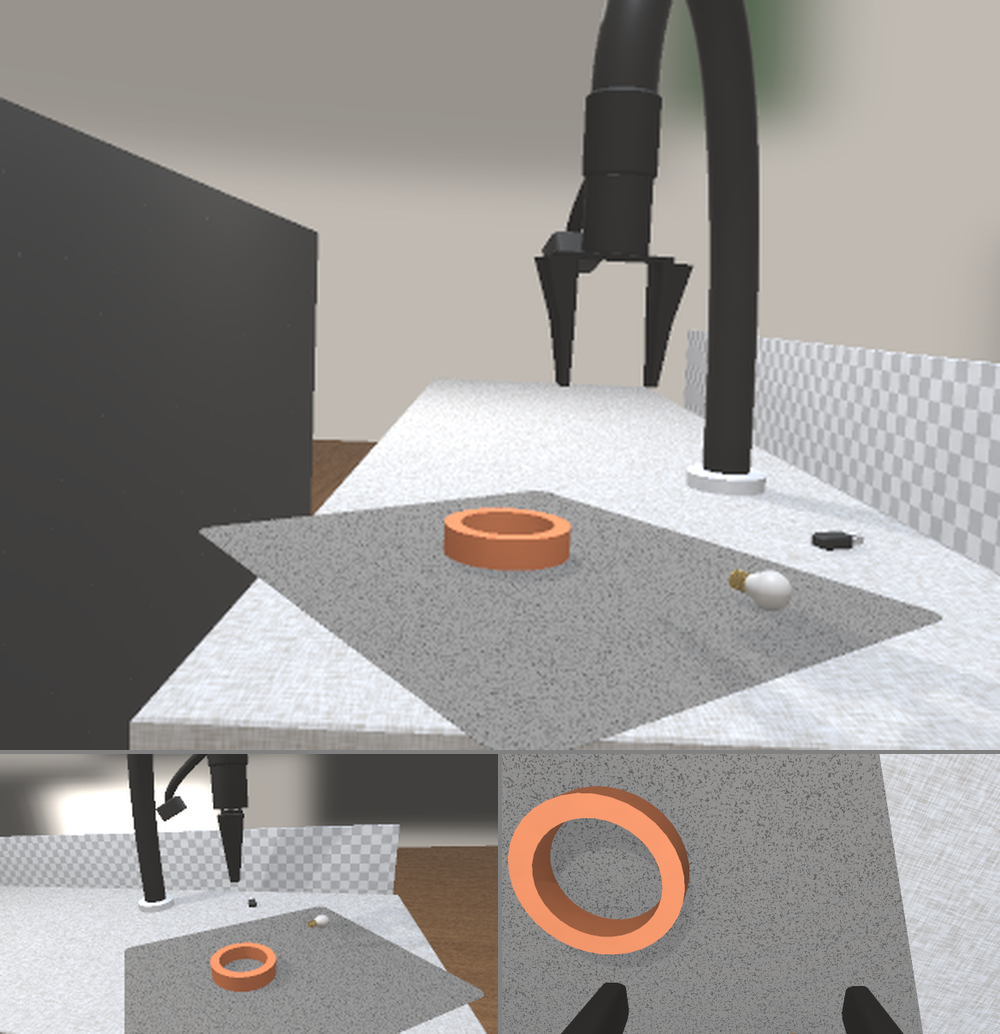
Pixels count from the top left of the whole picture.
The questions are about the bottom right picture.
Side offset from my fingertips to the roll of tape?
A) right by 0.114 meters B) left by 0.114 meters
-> B
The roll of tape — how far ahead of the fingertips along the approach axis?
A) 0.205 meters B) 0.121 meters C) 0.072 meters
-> B
